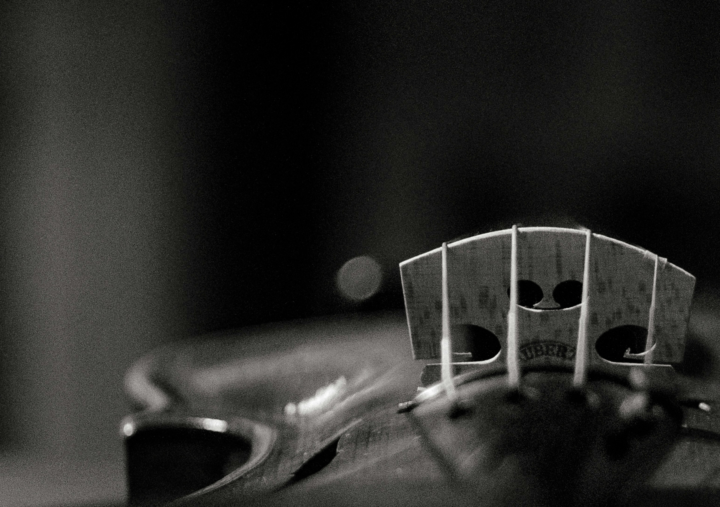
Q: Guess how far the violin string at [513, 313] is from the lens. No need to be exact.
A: 20 centimetres or so.
